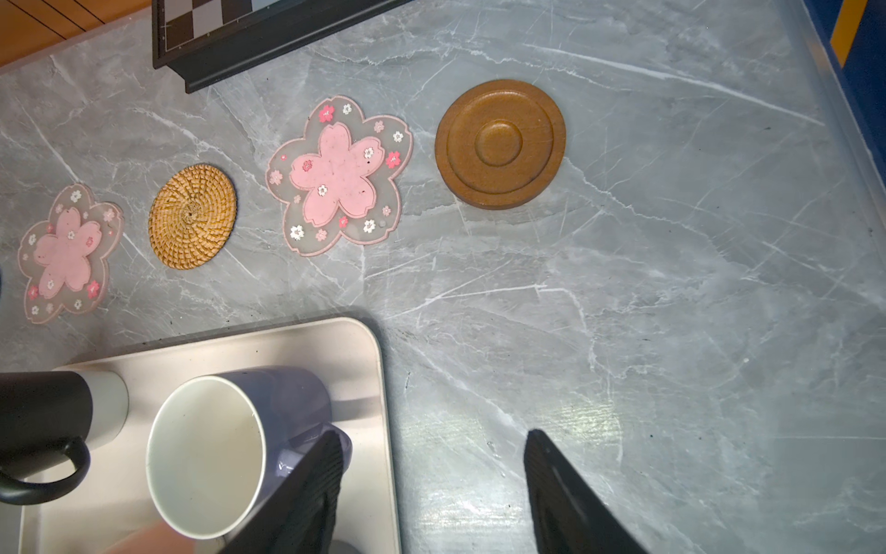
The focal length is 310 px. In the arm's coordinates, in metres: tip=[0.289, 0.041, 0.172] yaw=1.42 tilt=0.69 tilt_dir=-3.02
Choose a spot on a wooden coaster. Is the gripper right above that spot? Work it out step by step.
Wooden coaster: at (499, 147)
Where the gripper would land: (473, 374)
Gap right in the picture ~ 0.029 m
Gap up in the picture ~ 0.179 m
Picture right, in the arm's axes = (cos(yaw), sin(yaw)) = (cos(1.42), sin(1.42)) = (0.150, 0.989)
Picture up, in the arm's axes = (-sin(yaw), cos(yaw)) = (-0.989, 0.150)
Move = gap right * picture right + gap up * picture up = 0.029 * (0.150, 0.989) + 0.179 * (-0.989, 0.150) = (-0.173, 0.056) m
Target = tip + move = (0.289, 0.041) + (-0.173, 0.056) = (0.116, 0.097) m
Length of the move = sqrt((-0.173)**2 + 0.056**2) = 0.182 m
Lined up (within 0.02 m)? 0.182 >= 0.02, so no
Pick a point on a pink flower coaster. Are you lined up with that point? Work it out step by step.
Pink flower coaster: at (333, 170)
Where the gripper would land: (473, 374)
Gap right in the picture ~ -0.129 m
Gap up in the picture ~ 0.179 m
Picture right, in the arm's axes = (cos(yaw), sin(yaw)) = (cos(1.42), sin(1.42)) = (0.150, 0.989)
Picture up, in the arm's axes = (-sin(yaw), cos(yaw)) = (-0.989, 0.150)
Move = gap right * picture right + gap up * picture up = -0.129 * (0.150, 0.989) + 0.179 * (-0.989, 0.150) = (-0.196, -0.101) m
Target = tip + move = (0.289, 0.041) + (-0.196, -0.101) = (0.093, -0.060) m
Length of the move = sqrt((-0.196)**2 + (-0.101)**2) = 0.220 m
Lined up (within 0.02 m)? 0.220 >= 0.02, so no
